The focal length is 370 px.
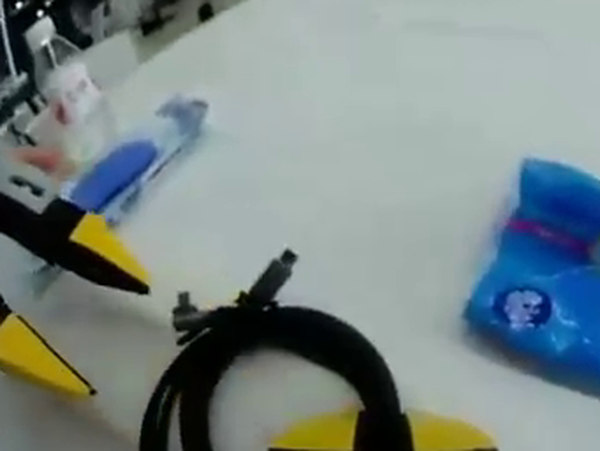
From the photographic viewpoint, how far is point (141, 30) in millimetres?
4505

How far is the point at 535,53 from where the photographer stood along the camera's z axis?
26.2cm

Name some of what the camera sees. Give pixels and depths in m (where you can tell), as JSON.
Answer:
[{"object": "white table", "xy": [389, 99], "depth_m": 0.262}, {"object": "coiled black cable", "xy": [259, 383]}]

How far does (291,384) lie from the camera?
0.14 m

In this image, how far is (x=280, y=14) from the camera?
578mm

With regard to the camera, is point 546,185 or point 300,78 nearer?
point 546,185

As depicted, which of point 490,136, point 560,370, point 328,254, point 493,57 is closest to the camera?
point 560,370

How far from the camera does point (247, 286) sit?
184 millimetres

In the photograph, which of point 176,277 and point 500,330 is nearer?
point 500,330

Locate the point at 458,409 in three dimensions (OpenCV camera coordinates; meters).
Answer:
(0.053, 0.065, 0.111)

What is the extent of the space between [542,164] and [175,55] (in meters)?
0.67

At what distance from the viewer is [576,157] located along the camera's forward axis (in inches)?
6.60

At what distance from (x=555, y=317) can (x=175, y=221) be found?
225mm

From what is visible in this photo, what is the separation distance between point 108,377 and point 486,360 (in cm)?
18.9

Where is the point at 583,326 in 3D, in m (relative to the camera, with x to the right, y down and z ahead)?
(0.095, 0.034, 0.097)

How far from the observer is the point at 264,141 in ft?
0.90

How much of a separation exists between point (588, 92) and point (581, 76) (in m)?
0.03

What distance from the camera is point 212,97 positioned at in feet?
1.25
